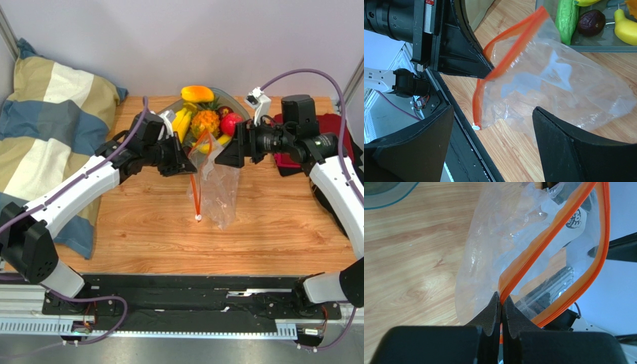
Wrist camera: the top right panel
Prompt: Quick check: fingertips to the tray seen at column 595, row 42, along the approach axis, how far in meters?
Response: 0.227 m

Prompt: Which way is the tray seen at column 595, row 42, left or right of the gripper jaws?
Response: right

